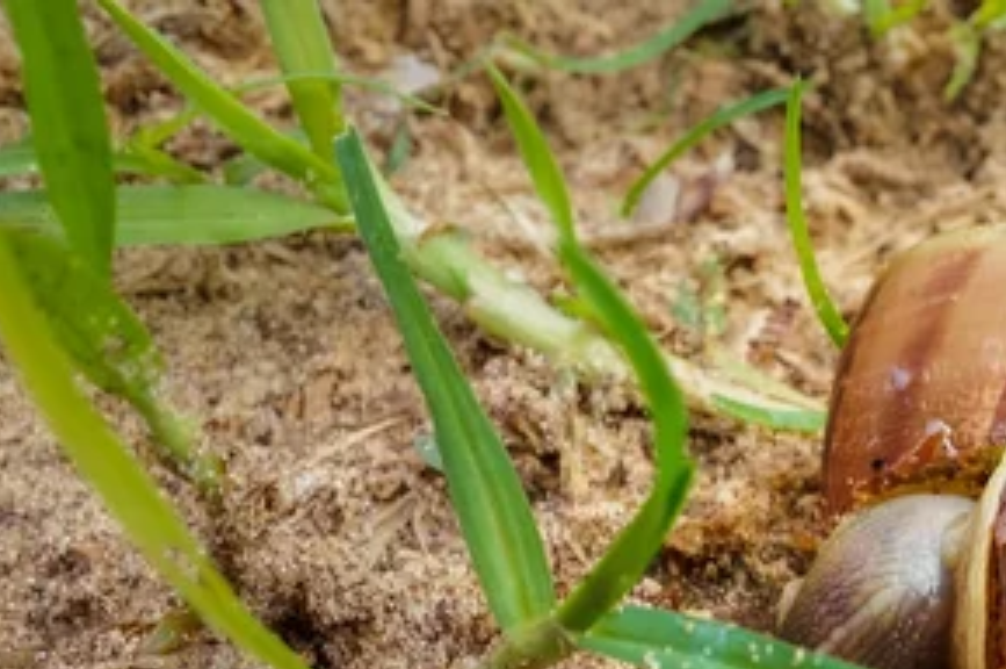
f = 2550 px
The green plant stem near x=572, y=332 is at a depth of 21 centimeters.
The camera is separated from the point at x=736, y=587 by 20 centimeters.
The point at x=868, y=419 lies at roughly 20 centimeters from the camera.
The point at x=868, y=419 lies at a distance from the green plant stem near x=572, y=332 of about 3 centimeters.
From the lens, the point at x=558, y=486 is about 20 centimeters away.
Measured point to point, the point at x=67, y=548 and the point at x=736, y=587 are 5 centimeters apart.
